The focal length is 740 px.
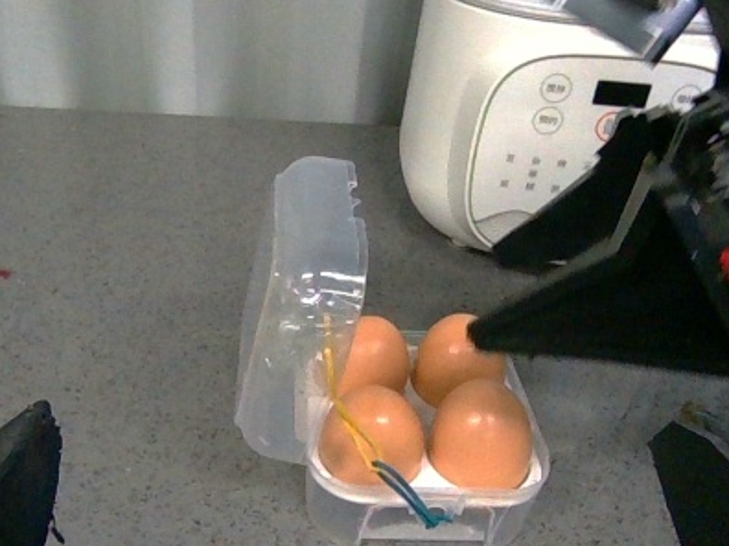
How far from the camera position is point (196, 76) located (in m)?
0.693

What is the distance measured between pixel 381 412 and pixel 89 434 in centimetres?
14.5

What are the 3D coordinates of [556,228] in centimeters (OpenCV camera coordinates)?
(7.6, -1.7, 30.0)

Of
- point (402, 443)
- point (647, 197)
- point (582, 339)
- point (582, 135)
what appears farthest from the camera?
point (582, 135)

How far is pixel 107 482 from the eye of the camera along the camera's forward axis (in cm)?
31.6

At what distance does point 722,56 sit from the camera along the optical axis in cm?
21.9

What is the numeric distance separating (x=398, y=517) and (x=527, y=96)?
9.86 inches

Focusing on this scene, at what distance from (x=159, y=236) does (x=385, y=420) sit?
0.888 feet

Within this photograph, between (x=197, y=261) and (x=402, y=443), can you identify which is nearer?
(x=402, y=443)

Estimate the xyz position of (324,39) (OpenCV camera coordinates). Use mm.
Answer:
(-37, -217, 682)

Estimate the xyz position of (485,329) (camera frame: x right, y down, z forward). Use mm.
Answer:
(39, 19, 245)

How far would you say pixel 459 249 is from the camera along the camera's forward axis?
529 millimetres

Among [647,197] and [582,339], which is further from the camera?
[582,339]

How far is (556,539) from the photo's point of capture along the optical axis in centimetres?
32.3

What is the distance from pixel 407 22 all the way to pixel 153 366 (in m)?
0.430

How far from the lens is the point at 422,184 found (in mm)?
502

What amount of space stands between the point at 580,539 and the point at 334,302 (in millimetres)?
171

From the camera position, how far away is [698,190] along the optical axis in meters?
0.210

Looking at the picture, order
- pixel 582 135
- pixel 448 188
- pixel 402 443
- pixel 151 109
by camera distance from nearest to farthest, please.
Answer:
pixel 402 443, pixel 582 135, pixel 448 188, pixel 151 109

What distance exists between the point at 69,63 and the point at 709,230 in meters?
0.636

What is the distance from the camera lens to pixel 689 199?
204mm

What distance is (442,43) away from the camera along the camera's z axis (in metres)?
0.465

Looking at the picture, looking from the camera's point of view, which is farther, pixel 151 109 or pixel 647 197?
pixel 151 109
